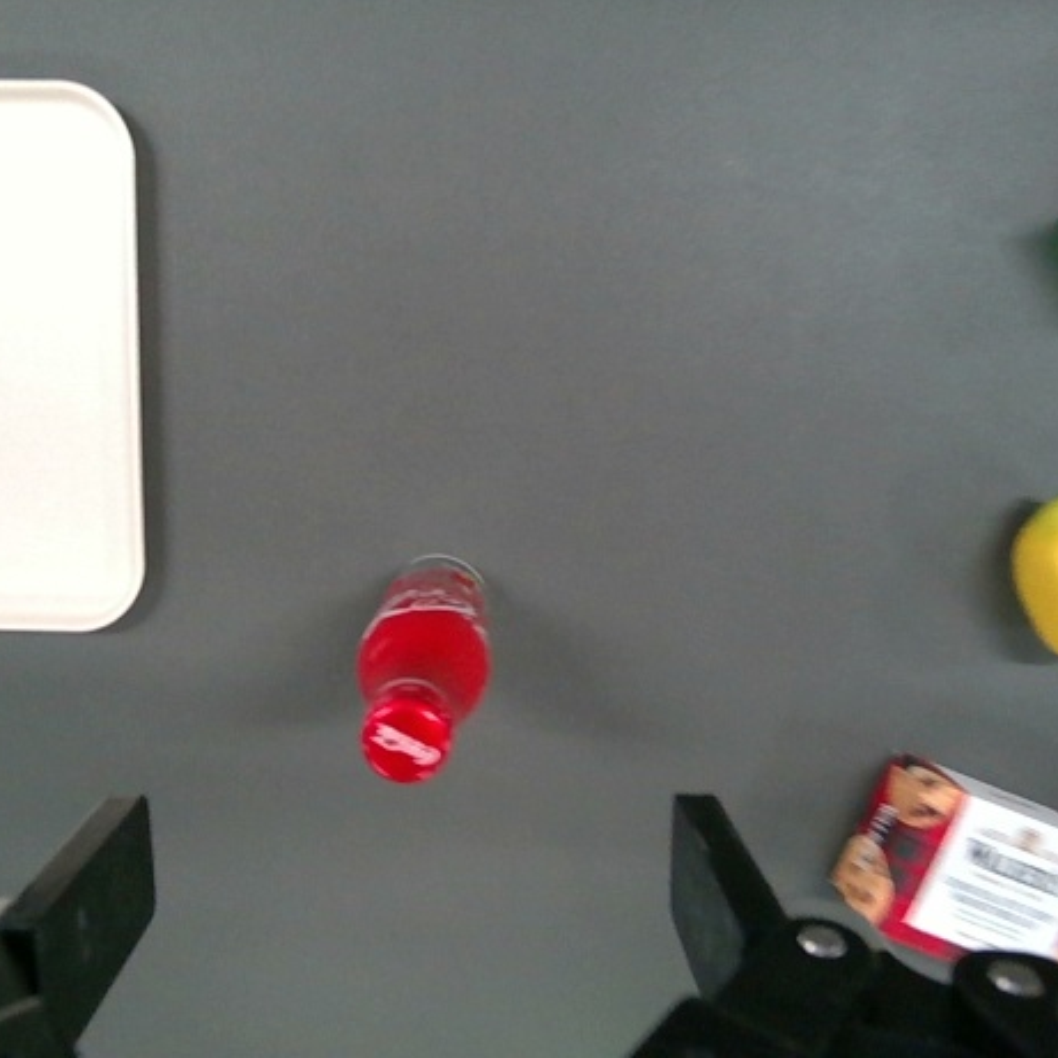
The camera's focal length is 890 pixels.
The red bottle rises 6.7 inches from the tabletop.
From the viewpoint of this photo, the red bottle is 12.3 inches away.
